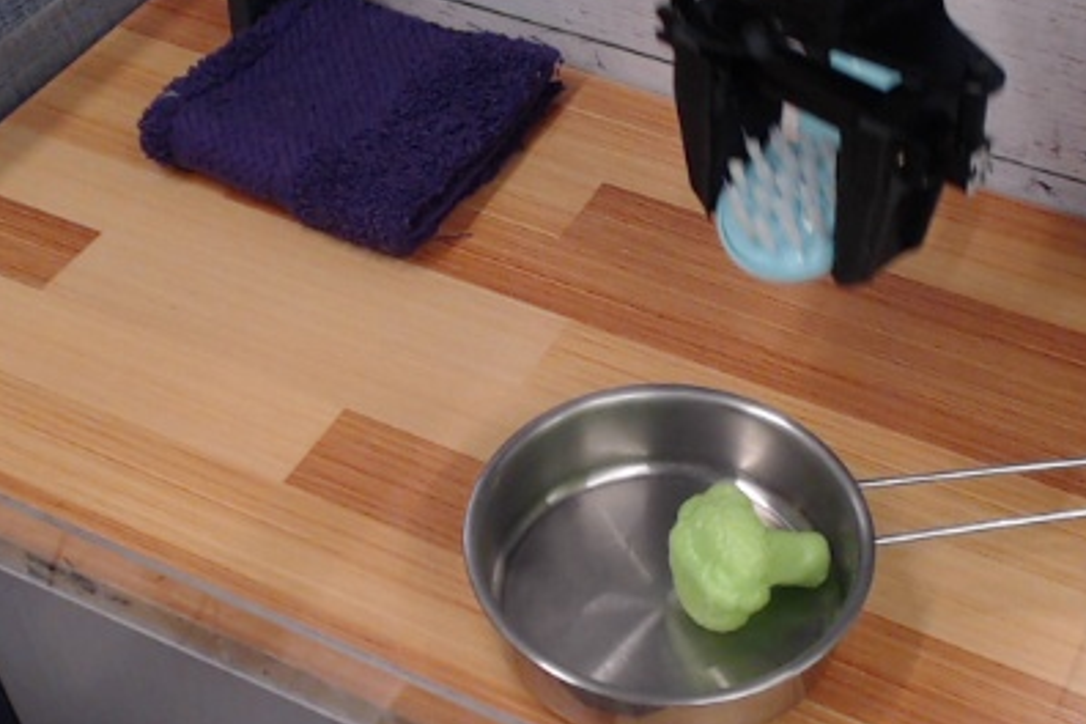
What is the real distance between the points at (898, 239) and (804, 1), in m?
0.07
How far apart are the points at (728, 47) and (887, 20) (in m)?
0.05
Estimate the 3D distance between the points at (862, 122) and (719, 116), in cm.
5.4
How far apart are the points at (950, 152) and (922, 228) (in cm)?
4.2
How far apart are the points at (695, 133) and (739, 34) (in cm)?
2.8
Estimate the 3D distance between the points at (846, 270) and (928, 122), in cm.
4.6
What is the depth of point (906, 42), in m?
0.38
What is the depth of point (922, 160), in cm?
38.8
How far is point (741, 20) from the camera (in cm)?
42.2
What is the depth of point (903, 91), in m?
0.38
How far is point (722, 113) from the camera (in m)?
0.43
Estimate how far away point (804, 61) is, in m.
0.41
